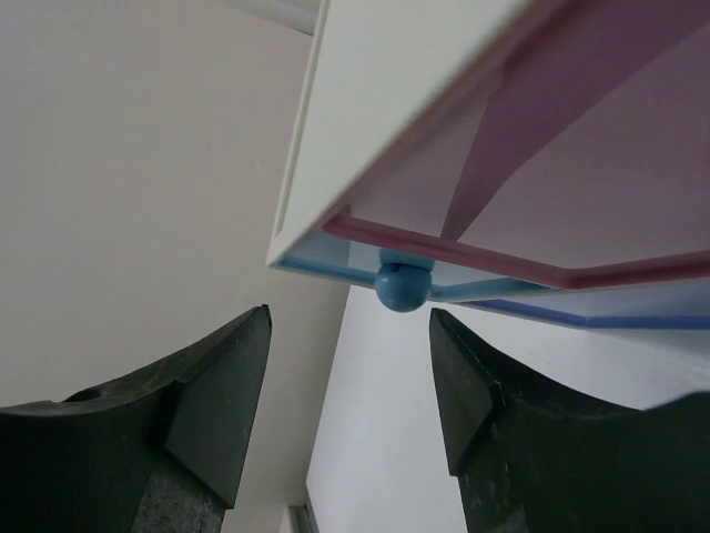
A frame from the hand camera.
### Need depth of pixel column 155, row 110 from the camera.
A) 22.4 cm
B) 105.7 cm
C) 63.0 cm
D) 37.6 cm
C) 63.0 cm

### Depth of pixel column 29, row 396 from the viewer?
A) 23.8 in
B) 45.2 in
A) 23.8 in

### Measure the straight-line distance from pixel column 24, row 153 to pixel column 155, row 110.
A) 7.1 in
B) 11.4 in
A) 7.1 in

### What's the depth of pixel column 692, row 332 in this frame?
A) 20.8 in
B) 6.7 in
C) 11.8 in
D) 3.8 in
B) 6.7 in

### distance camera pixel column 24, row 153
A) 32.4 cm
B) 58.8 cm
B) 58.8 cm

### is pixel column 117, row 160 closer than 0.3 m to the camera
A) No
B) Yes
A) No

